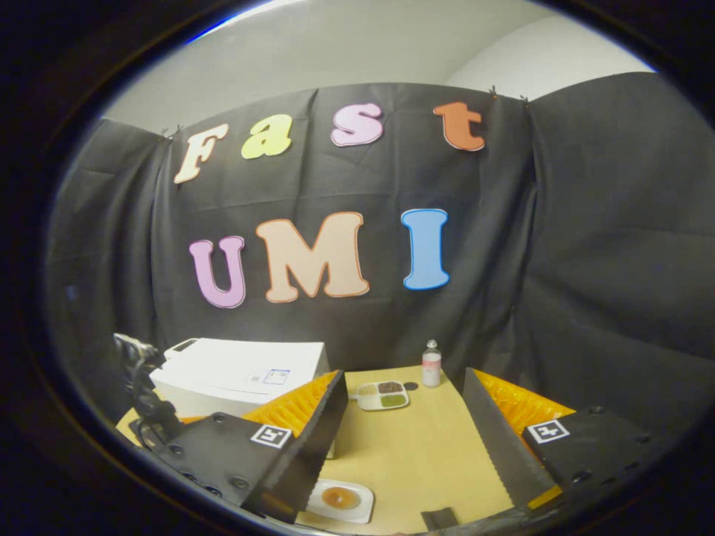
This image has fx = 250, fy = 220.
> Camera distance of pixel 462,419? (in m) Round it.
0.48m.
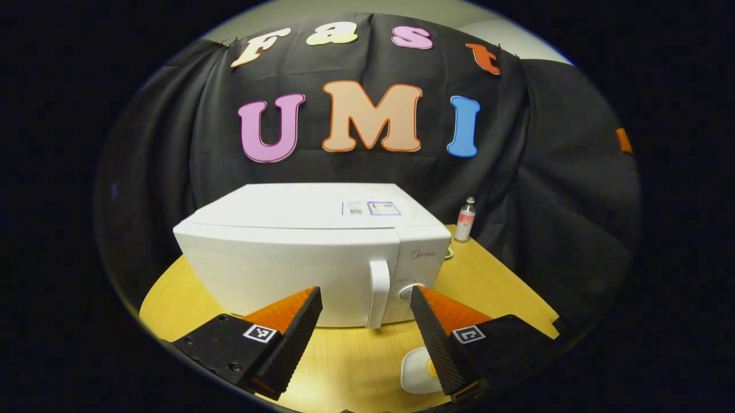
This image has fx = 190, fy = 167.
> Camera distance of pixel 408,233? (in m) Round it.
0.20m.
